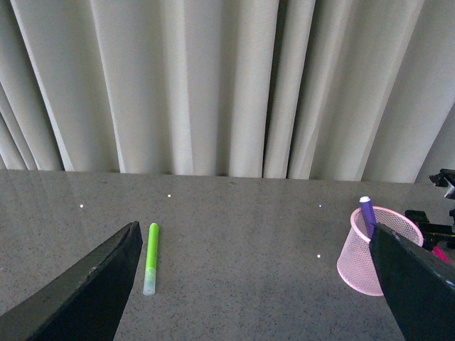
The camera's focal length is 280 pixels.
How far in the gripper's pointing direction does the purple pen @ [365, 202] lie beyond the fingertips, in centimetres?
It's 25cm.
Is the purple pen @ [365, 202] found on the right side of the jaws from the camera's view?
yes
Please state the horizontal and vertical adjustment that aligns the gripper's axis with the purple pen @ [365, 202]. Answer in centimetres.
You'd move 19cm right and 16cm down.
